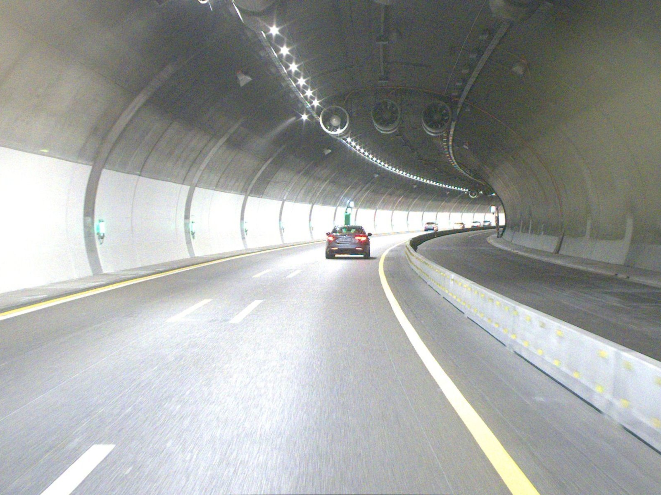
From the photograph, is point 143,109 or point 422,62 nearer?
point 143,109

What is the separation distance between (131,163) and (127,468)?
34.5m

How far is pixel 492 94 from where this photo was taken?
64.7 m

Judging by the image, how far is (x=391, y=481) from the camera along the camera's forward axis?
8.40 m

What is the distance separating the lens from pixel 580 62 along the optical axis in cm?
4393

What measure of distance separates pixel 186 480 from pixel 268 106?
52.0 metres

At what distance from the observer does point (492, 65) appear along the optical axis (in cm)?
5334

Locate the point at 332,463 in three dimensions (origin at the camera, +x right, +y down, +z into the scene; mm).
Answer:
(15, 1348, 8898)

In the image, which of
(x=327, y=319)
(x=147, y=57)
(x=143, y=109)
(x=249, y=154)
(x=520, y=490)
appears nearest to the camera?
(x=520, y=490)

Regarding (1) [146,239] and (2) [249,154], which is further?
(2) [249,154]

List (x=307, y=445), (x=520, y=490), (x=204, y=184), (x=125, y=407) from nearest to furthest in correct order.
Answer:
(x=520, y=490), (x=307, y=445), (x=125, y=407), (x=204, y=184)

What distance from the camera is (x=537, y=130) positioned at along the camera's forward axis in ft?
218

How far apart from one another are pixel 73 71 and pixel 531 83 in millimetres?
27565

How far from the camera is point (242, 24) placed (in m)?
39.5

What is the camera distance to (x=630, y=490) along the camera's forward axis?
7.99m

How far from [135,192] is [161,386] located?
32526 mm

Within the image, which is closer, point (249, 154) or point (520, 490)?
point (520, 490)

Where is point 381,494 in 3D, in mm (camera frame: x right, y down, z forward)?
(280, 1359, 7832)

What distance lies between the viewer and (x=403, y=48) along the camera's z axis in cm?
5516

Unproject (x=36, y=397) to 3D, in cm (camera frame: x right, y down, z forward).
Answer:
(-250, 127, 1203)

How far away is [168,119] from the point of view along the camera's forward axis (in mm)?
44180

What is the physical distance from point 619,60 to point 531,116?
23.8m

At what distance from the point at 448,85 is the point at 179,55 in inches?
1228
